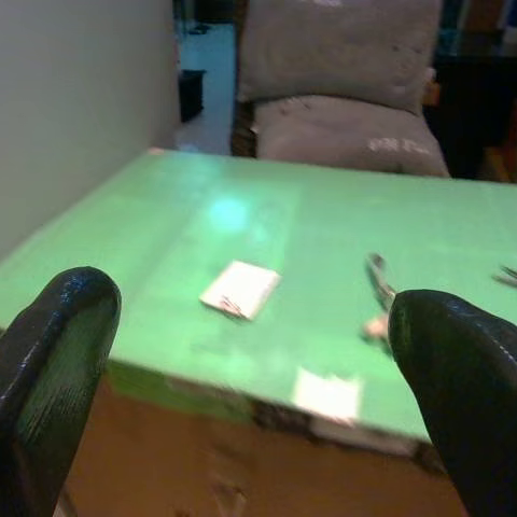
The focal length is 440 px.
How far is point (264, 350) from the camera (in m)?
0.368
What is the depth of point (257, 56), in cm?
90.4
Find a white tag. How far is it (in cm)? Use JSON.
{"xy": [334, 397], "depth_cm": 32.8}
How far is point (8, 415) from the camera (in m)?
0.059
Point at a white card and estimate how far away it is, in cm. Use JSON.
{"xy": [238, 293], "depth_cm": 42.4}
